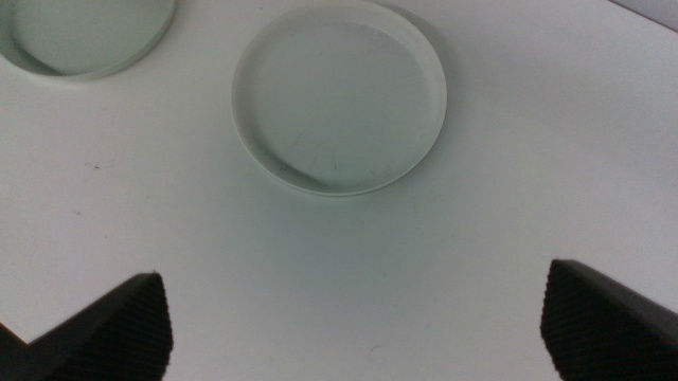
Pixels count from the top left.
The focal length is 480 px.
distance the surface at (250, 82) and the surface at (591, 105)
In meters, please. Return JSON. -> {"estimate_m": 0.303}
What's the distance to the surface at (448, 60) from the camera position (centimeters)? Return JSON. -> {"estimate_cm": 44.3}
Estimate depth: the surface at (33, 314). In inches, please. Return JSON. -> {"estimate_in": 15.0}
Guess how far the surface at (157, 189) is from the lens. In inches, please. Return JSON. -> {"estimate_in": 16.1}
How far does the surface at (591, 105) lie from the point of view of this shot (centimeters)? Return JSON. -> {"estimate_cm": 42.4}
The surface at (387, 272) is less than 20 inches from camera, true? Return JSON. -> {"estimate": true}
